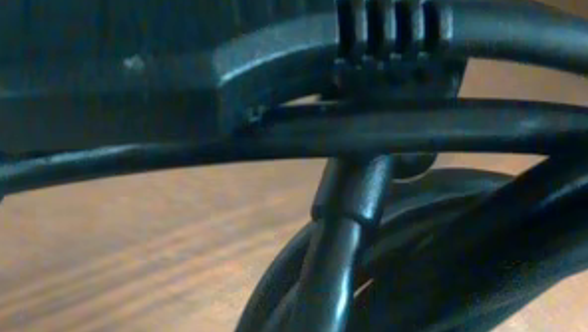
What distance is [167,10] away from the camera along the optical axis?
0.073 m

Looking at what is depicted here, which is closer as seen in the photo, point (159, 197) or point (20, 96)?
point (20, 96)

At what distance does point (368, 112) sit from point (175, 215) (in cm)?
30.2

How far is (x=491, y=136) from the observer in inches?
3.29

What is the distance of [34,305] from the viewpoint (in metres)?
0.308

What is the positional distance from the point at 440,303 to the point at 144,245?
0.288 m

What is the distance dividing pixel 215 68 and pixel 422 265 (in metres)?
0.038

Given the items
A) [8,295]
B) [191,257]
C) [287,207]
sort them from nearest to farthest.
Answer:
1. [8,295]
2. [191,257]
3. [287,207]

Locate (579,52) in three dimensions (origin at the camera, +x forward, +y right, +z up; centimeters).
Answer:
(8.6, 3.7, 1.4)

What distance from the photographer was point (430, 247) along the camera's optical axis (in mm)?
87

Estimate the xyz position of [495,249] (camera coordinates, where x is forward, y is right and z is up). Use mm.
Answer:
(82, 26, -11)

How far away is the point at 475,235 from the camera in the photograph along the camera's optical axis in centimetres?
8.4

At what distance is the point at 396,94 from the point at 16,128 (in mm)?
46

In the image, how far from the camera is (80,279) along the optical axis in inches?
12.84

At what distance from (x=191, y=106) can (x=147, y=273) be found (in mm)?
289

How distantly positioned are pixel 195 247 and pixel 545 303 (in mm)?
265

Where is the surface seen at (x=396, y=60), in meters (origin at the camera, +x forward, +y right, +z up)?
(0.080, 0.012, 0.012)

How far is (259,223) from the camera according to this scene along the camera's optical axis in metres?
0.394

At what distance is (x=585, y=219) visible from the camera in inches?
3.13

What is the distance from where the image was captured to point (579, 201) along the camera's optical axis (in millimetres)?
81

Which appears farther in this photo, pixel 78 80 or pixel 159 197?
pixel 159 197

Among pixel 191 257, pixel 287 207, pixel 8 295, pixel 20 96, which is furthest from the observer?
pixel 287 207
